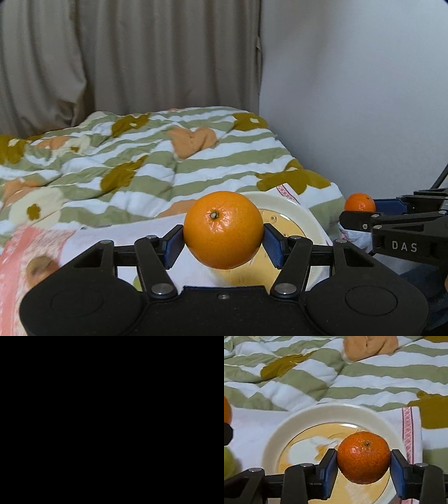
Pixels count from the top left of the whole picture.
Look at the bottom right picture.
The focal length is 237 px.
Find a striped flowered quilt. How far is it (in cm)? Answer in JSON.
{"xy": [327, 356], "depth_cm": 80.3}
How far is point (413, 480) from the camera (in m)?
0.098
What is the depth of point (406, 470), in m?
0.104
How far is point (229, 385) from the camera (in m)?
0.765
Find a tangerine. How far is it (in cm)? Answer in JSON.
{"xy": [364, 457], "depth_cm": 12.8}
